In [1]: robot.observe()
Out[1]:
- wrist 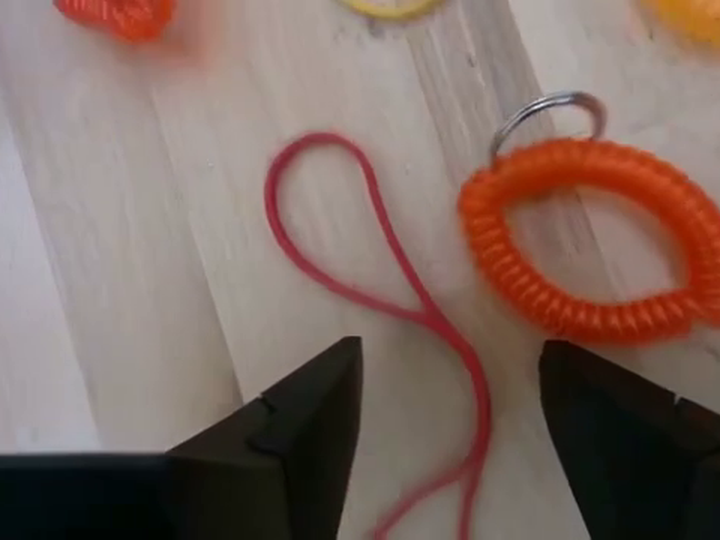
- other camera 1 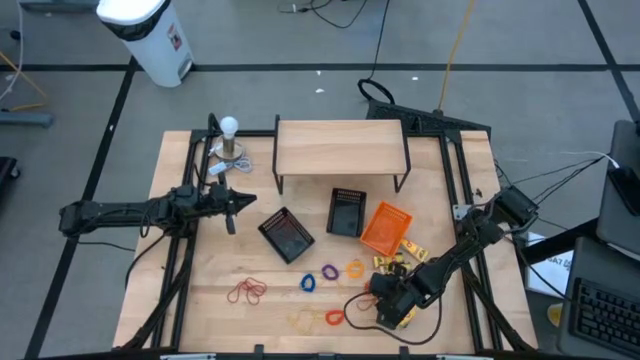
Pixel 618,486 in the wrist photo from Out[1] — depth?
around 6.8 centimetres
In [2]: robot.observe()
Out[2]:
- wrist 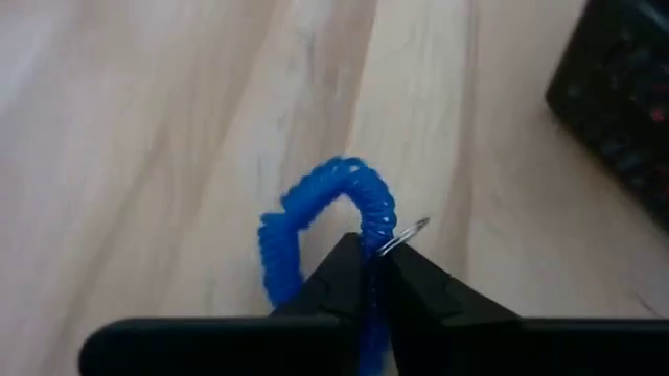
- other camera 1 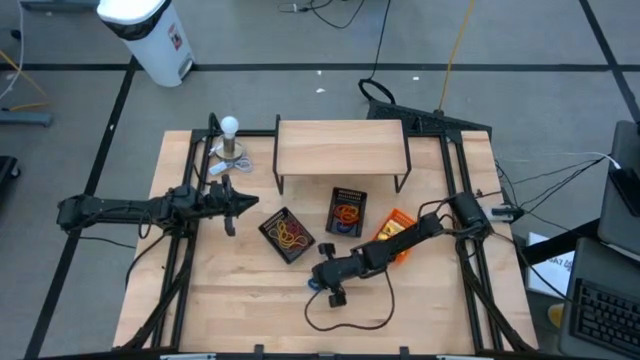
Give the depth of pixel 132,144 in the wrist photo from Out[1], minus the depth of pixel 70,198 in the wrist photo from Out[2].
2.5 centimetres
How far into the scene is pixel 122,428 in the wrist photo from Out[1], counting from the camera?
around 13.8 centimetres
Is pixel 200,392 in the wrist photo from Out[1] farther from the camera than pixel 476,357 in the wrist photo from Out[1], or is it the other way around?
pixel 200,392 in the wrist photo from Out[1]
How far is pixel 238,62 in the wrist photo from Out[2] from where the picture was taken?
around 13.4 centimetres
